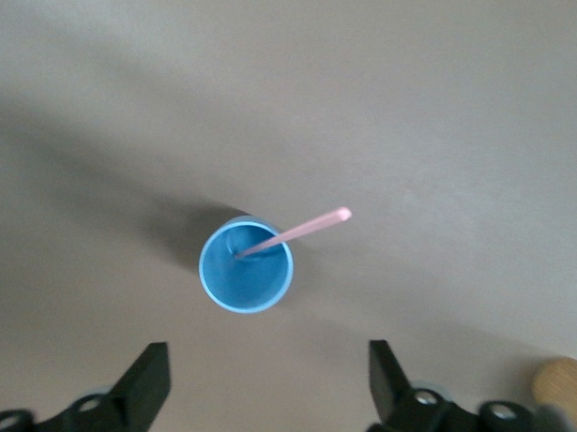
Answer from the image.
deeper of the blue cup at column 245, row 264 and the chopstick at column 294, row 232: the blue cup
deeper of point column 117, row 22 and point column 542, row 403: point column 542, row 403
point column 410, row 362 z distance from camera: 444 millimetres
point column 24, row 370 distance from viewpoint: 409 millimetres
